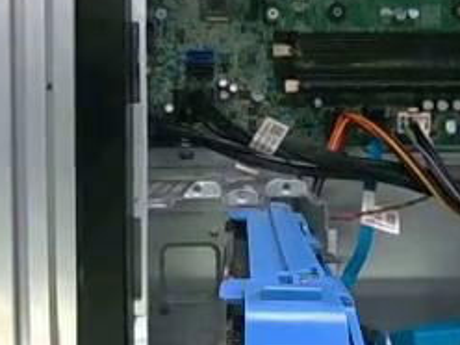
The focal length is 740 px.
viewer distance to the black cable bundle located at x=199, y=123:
403 mm
